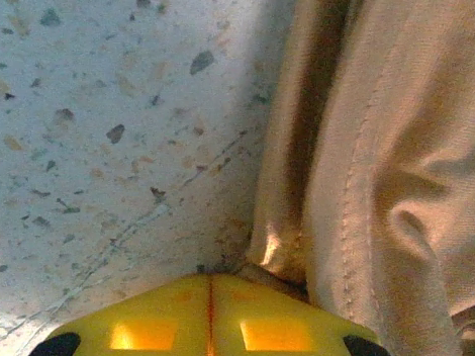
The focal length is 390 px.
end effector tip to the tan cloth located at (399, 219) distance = 5 cm.
